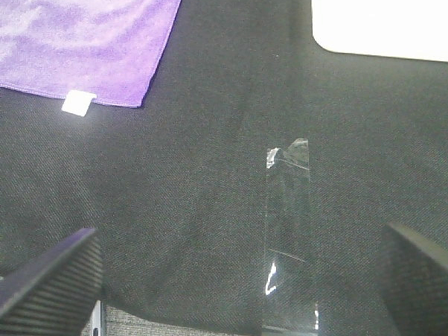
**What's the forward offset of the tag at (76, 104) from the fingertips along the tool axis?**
Along the gripper's pointing direction, the tag at (76, 104) lies ahead of the fingertips by 30.7 cm.

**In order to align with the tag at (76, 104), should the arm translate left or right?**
In the photo, the tag at (76, 104) is found to the left of the gripper.

